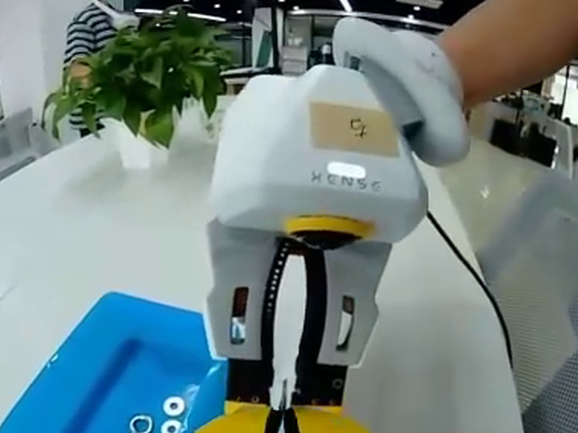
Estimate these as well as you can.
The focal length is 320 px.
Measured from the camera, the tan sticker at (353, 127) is 0.09 m away.
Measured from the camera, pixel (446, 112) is 0.09 m away.
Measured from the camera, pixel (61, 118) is 0.46 m away.
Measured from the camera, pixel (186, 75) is 0.54 m away.
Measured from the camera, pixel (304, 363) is 0.14 m away.
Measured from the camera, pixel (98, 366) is 0.20 m away.
